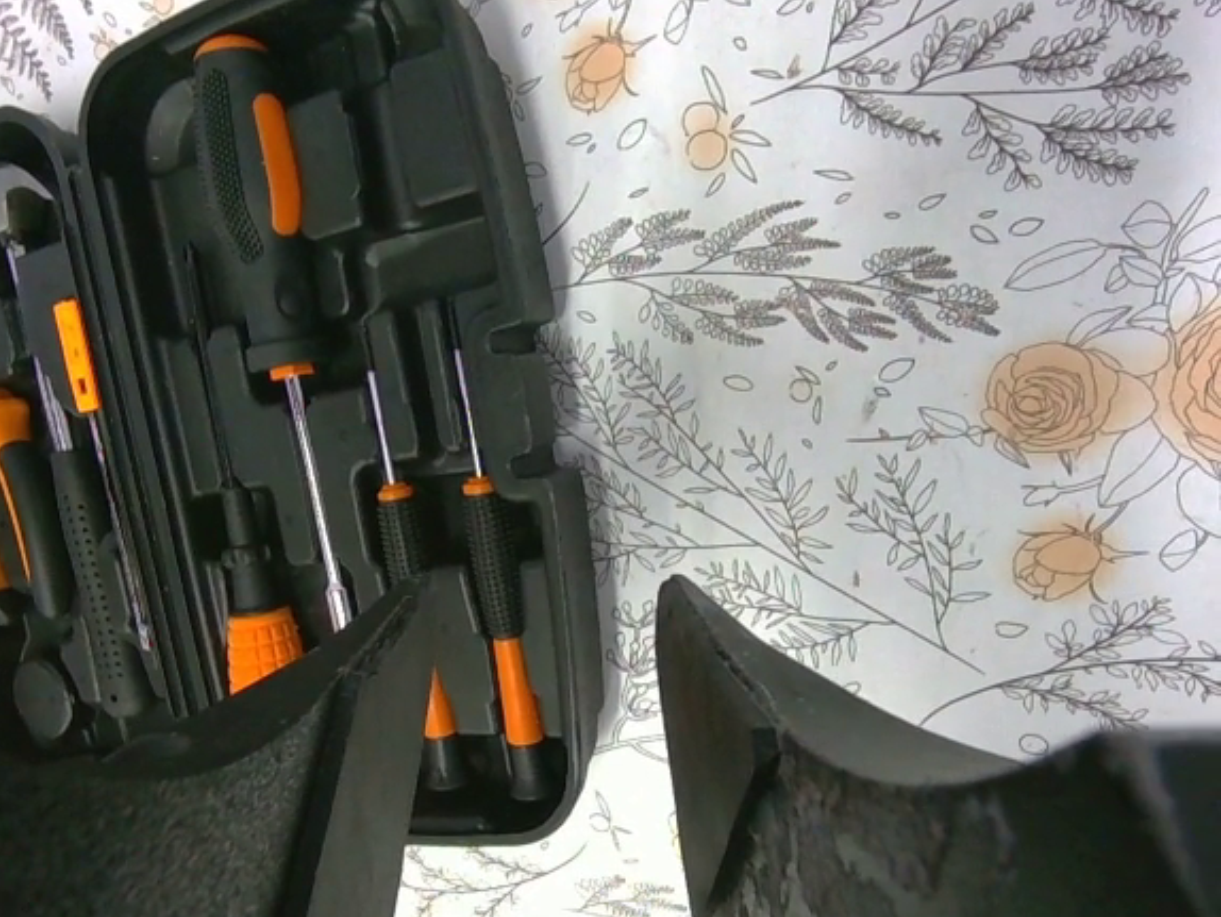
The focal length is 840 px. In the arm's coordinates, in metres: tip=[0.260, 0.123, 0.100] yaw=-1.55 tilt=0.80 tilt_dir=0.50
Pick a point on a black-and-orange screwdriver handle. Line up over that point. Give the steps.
Black-and-orange screwdriver handle: at (245, 147)
Where the gripper would land: (694, 497)
Gap right in the picture ≈ -0.121 m
Gap up in the picture ≈ 0.098 m
Picture right, in the arm's axes = (cos(yaw), sin(yaw)) = (cos(-1.55), sin(-1.55)) = (0.021, -1.000)
Picture up, in the arm's axes = (-sin(yaw), cos(yaw)) = (1.000, 0.021)
Move = gap right × picture right + gap up × picture up = -0.121 × (0.021, -1.000) + 0.098 × (1.000, 0.021) = (0.095, 0.123) m
Goal = tip + move = (0.260, 0.123) + (0.095, 0.123) = (0.355, 0.246) m
Distance to move = √(0.095² + 0.123²) = 0.155 m
Lined up already (within 0.02 m)? 0.155 ≥ 0.02, so no
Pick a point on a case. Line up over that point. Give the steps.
Case: at (420, 220)
Where the gripper would land: (694, 497)
Gap right in the picture ≈ -0.075 m
Gap up in the picture ≈ 0.077 m
Picture right, in the arm's axes = (cos(yaw), sin(yaw)) = (cos(-1.55), sin(-1.55)) = (0.021, -1.000)
Picture up, in the arm's axes = (-sin(yaw), cos(yaw)) = (1.000, 0.021)
Move = gap right × picture right + gap up × picture up = -0.075 × (0.021, -1.000) + 0.077 × (1.000, 0.021) = (0.075, 0.077) m
Goal = tip + move = (0.260, 0.123) + (0.075, 0.077) = (0.335, 0.200) m
Distance to move = √(0.075² + 0.077²) = 0.107 m
Lined up already (within 0.02 m)? 0.107 ≥ 0.02, so no
